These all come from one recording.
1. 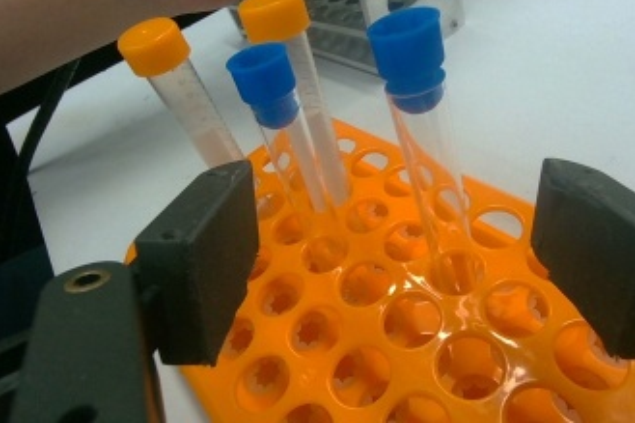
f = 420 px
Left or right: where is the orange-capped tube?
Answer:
left
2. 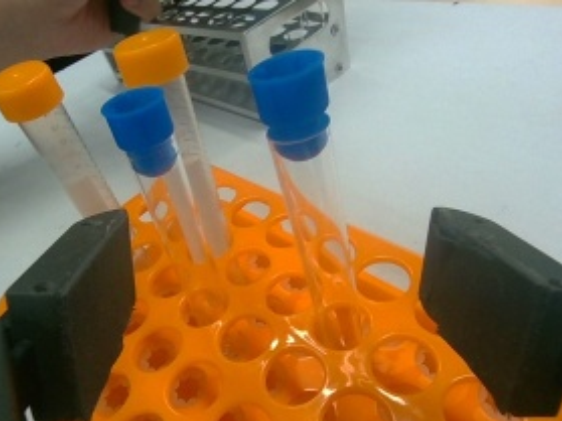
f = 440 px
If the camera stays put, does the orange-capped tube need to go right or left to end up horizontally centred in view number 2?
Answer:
right
